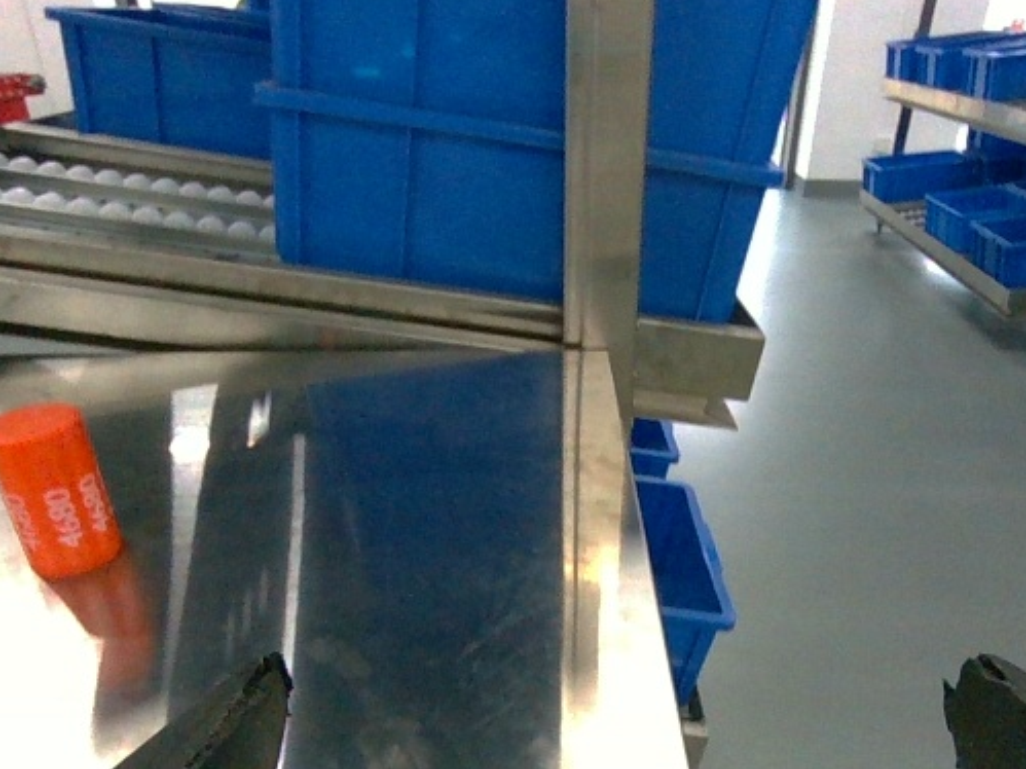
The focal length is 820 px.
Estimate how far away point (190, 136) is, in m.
1.173
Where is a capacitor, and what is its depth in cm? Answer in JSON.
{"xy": [54, 494], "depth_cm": 41.8}
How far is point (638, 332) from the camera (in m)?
0.789
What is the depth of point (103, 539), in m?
0.448
